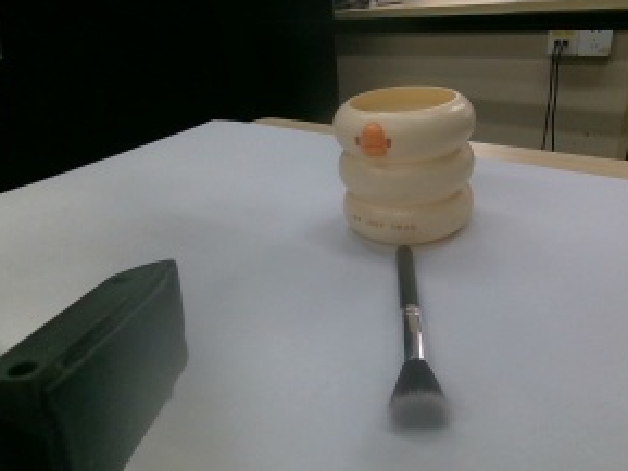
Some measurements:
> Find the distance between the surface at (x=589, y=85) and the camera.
~131.0 cm.
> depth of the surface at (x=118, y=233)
~44.1 cm.
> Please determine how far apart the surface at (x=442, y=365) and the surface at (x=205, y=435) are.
~12.0 cm.
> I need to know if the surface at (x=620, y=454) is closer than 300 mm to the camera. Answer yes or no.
Yes.
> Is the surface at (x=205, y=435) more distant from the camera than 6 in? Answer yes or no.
Yes.
